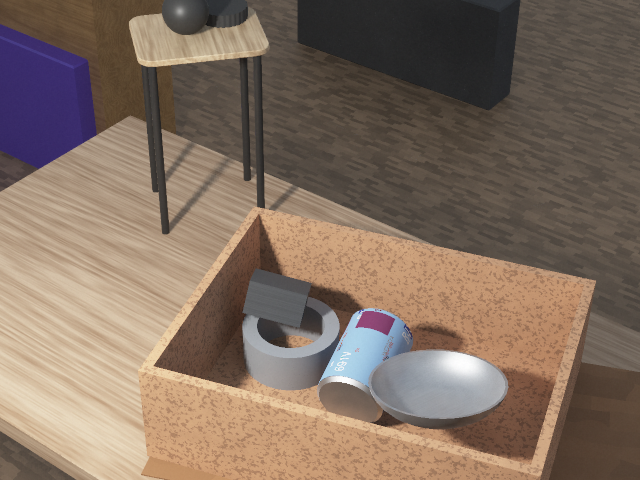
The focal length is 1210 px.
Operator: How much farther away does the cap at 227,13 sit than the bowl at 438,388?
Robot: around 0.21 meters
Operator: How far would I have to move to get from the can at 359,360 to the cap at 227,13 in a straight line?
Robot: around 0.48 meters
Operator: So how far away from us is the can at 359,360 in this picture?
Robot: around 1.27 meters
